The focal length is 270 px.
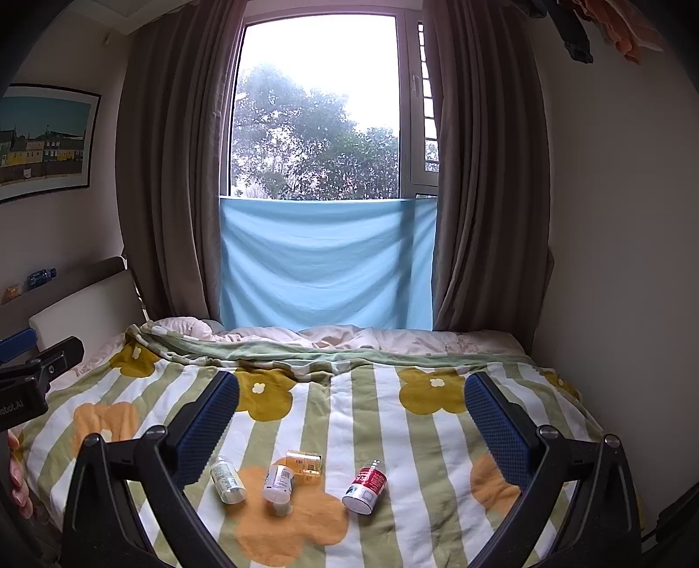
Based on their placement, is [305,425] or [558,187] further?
[558,187]

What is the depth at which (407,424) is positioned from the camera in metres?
0.65

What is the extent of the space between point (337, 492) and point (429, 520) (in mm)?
209

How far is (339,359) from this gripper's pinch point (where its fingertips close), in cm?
79.3

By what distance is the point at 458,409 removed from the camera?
0.67 meters

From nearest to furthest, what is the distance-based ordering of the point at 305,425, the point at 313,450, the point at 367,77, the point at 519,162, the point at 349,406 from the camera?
the point at 313,450 < the point at 305,425 < the point at 349,406 < the point at 519,162 < the point at 367,77

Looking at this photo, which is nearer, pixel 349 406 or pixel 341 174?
pixel 349 406

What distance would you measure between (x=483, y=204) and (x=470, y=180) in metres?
0.12

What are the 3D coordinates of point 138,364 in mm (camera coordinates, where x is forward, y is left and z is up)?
(750, 786, -245)

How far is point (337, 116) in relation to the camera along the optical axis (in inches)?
42.38

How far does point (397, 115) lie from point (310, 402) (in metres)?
1.29

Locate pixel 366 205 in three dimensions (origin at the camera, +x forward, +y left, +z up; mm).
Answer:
(1187, -78, 428)

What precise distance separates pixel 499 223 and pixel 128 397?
1550 mm

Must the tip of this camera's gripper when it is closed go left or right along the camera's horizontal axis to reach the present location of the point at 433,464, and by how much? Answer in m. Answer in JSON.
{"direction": "right", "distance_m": 0.201}

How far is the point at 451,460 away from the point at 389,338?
61.1cm

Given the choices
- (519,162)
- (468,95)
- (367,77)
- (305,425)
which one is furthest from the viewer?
(367,77)

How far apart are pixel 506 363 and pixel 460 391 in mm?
317

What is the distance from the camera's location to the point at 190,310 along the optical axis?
1.12 m

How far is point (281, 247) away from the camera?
1.24 meters

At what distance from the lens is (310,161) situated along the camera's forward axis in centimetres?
115.3

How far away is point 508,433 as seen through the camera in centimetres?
7.4

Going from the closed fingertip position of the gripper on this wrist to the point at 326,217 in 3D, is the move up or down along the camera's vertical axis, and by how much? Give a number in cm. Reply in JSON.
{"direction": "up", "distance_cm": 41.1}

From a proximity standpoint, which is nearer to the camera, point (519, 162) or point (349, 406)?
point (349, 406)

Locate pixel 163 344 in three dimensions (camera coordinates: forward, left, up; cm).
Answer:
(84.7, 72.1, -17.7)

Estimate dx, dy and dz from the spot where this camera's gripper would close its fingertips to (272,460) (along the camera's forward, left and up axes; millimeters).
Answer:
(423, 190, -360)

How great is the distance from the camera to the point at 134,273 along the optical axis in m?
1.03

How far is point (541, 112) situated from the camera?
30.57 inches
